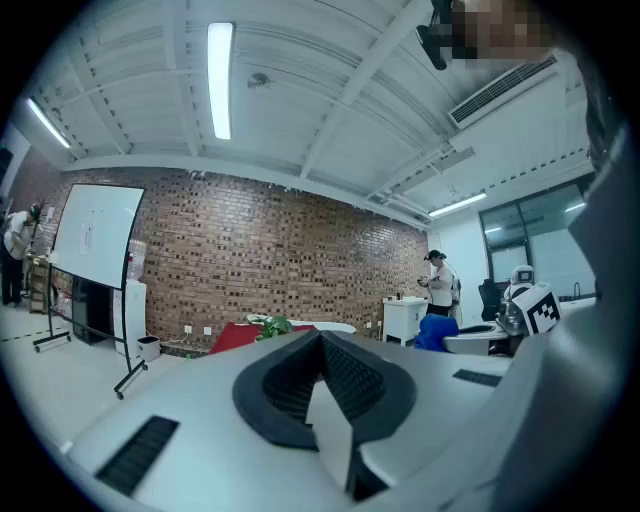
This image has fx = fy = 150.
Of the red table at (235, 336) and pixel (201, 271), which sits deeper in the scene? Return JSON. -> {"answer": "pixel (201, 271)"}
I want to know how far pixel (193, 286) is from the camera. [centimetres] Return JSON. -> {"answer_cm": 165}
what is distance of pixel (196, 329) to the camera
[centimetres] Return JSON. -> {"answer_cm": 157}
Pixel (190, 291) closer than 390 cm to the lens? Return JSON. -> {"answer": true}
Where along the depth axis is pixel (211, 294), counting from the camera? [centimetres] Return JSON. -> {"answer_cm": 174}
